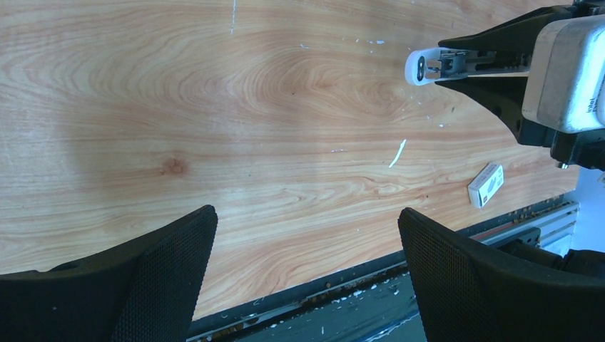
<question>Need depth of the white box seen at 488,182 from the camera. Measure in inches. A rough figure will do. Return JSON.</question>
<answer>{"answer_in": 15}</answer>
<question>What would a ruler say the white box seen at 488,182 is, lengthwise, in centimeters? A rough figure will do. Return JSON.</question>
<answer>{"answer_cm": 6}</answer>
